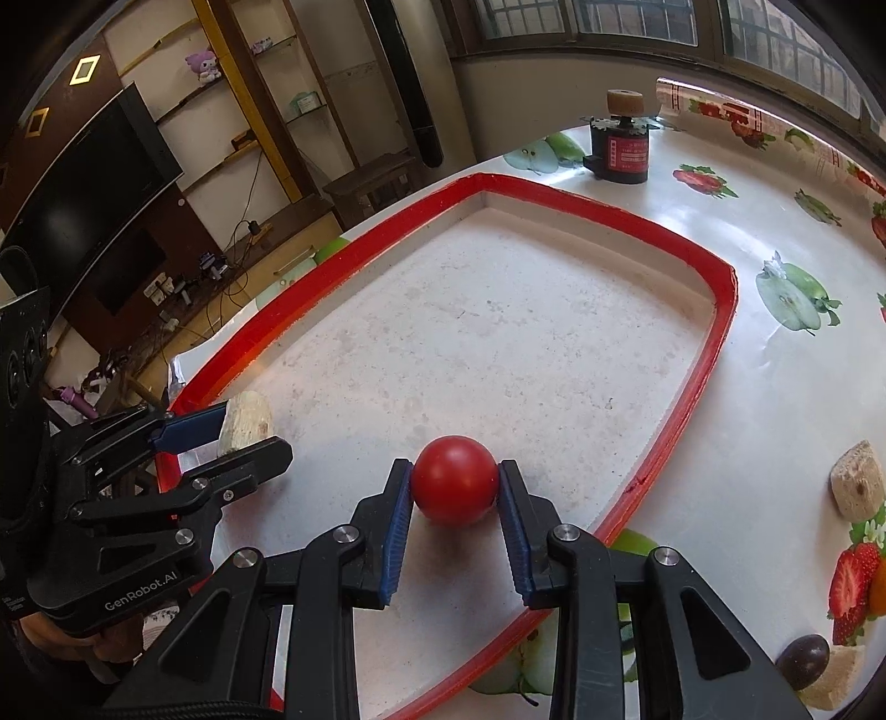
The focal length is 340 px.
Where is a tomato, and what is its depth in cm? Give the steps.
Pixel: (453, 483)
Edge pixels: (410, 481), (498, 481)
Span in pixels = 498 - 410 = 88 px
Actual span ~ 2.9 cm
Depth = focal length * actual span / span in pixels = 340 * 2.9 / 88 = 11.2 cm
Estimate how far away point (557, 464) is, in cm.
13.1
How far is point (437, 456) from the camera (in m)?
0.107
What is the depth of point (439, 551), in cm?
12.1
